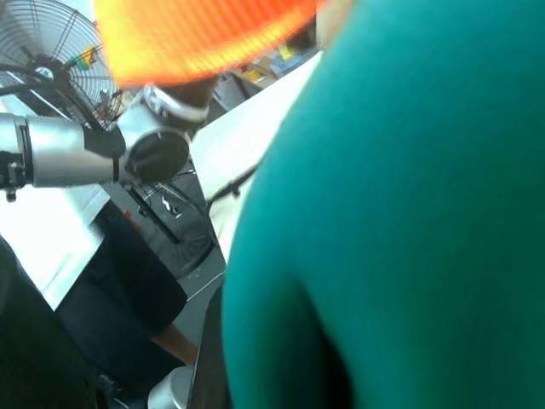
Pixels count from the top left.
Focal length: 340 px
Q: Guess how far point 435,95 is from the lens. [cm] Round it. Tell me briefly.
A: Roughly 6cm.
Q: Now find how far point 318,109 is from point 79,297. [cm] Round it. Tell me briefly.
A: About 67cm, straight-line.
Q: Distance from point 164,122 to point 287,225? [cm] Round it. Tell me briefly.
A: About 26cm apart.
Q: How much distance separates the camera from point 79,297? [cm] Round it. Tell me briefly.
A: About 60cm.
Q: Could you estimate how far point 287,225 is from the camera? [cm] Round it. Tell me briefly.
A: Depth: 6cm.
Q: Of point 164,122 and point 331,99, which has the smaller depth? Tell me briefly.
A: Point 331,99, I think.
Q: Determine whether point 318,109 is positioned at a distance of less than 10cm from the camera. Yes or no?
A: yes
